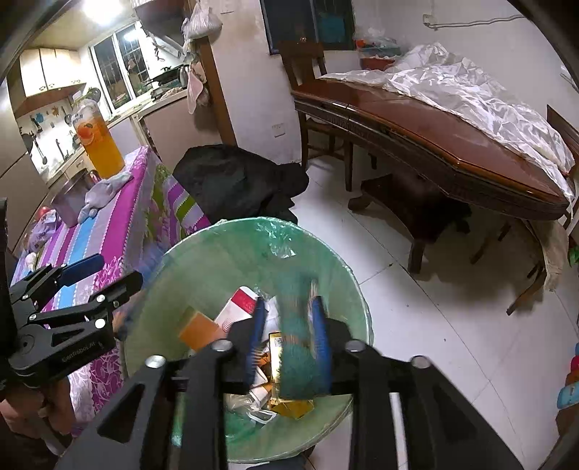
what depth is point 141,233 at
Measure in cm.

35.6

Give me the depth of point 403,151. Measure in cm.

36.6

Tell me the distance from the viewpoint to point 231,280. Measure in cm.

30.2

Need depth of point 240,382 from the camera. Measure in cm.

6.3

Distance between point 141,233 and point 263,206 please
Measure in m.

0.975

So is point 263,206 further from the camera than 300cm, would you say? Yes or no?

No

